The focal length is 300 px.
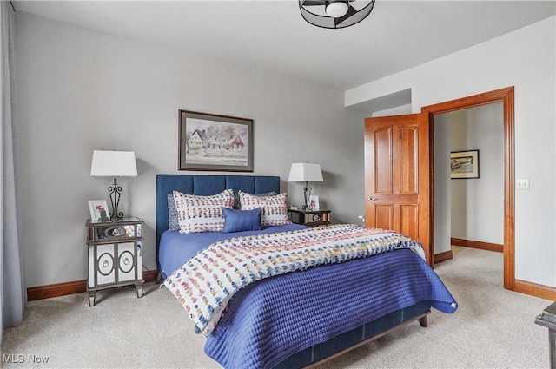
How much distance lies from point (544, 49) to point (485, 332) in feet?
8.99

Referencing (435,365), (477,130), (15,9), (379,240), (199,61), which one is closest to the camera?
(435,365)

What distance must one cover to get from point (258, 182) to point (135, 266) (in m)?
1.75

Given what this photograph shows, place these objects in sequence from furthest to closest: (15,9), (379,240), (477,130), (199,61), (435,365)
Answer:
(477,130) > (199,61) > (15,9) > (379,240) > (435,365)

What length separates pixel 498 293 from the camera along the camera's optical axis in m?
3.05

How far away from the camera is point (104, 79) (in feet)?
10.4

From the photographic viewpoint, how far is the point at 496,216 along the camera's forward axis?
5121 mm

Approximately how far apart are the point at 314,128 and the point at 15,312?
4.02m

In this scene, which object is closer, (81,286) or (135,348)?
(135,348)

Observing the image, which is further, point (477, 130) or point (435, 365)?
point (477, 130)

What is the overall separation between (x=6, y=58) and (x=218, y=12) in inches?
67.2

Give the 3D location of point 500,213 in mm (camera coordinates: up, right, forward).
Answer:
(-475, 3688, 5043)

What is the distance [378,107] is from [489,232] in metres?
2.85

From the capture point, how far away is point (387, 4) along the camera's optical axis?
268 centimetres

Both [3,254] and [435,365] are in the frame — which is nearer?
[435,365]

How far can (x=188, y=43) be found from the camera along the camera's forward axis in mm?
3416

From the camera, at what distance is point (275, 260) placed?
5.66 ft

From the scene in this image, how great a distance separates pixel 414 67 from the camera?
4.12 m

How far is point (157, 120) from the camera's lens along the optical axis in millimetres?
3453

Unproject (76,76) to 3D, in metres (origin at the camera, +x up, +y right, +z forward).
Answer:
(1.07, -2.00, 3.04)

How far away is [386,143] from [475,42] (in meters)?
1.50

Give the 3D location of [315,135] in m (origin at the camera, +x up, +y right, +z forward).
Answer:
(0.77, 0.60, 4.82)

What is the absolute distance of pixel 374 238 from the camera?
7.36 feet
